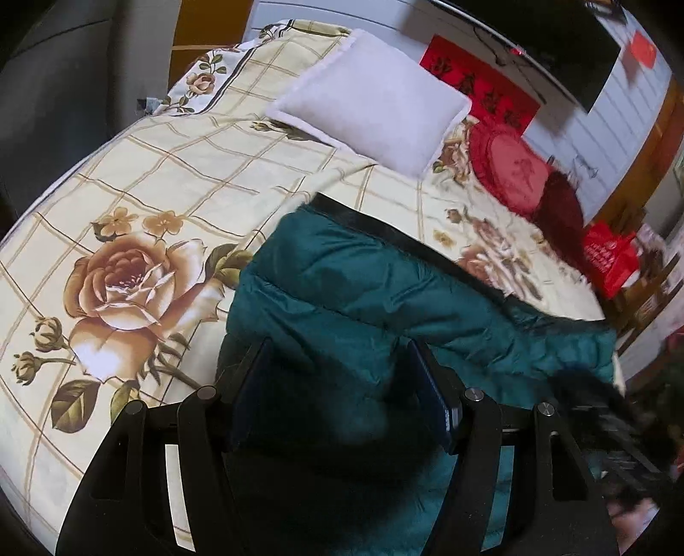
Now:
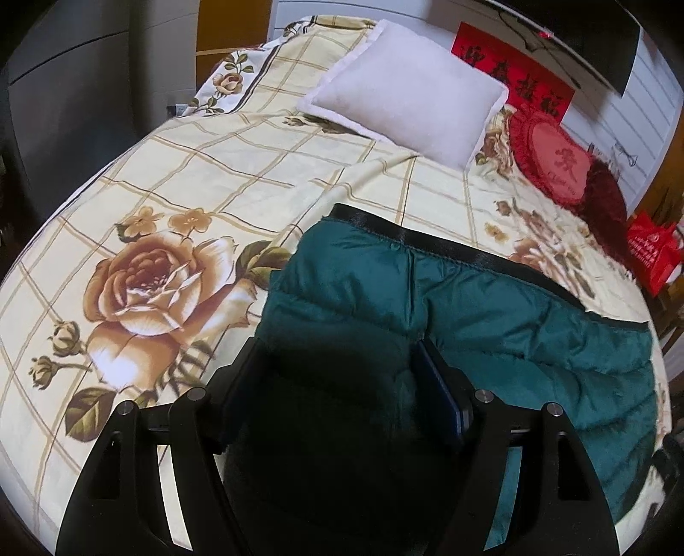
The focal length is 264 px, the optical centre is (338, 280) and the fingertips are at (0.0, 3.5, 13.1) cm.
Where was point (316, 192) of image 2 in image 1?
[278, 199]
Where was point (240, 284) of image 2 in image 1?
[211, 283]
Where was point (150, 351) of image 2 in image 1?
[130, 344]
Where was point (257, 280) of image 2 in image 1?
[225, 280]
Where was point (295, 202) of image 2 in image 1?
[258, 208]
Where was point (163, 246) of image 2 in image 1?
[138, 246]
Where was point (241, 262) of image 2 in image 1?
[210, 263]
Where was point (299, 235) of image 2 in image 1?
[261, 240]
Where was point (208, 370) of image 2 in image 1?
[184, 359]
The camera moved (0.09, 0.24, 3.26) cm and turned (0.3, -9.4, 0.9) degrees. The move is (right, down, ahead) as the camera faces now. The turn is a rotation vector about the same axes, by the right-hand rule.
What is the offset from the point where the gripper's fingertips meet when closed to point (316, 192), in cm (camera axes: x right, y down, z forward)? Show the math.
Match in image 1: (278, 199)
Lens distortion: small
Corrected for the turn = (278, 199) rotated by (-0.3, 9.4, -0.9) degrees = (321, 203)
Parallax in y = 203 - 192 = 11 px
Pixels from centre = 203 - 280 = -77 px
Depth = (focal length * move down - pixels from centre * move ahead) / parallax = (264 * 0.24 - (-77) * 3.26) / 11 = (63.36 - (-251.02)) / 11 = 314.38 / 11 = 28.6 cm
Right of the camera: about -2.4 cm
Down from the camera: about -9.9 cm
From the fingertips = (right, down, depth) - fingertips = (-2.4, -9.9, 28.6) - (0.0, 3.5, 13.1) = (-2.4, -13.4, 15.5) cm
Between the fingers? no
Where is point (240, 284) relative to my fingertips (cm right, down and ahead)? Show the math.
Match in image 1: (211, 283)
Lens distortion: too large to triangulate
Depth by eye: about 20.5 cm
Right of the camera: about -8.0 cm
Down from the camera: about 0.3 cm
From the fingertips = (right, down, depth) - fingertips = (-8.0, 0.3, 20.5) - (0.0, 3.5, 13.1) = (-8.0, -3.2, 7.4) cm
Between the fingers? no
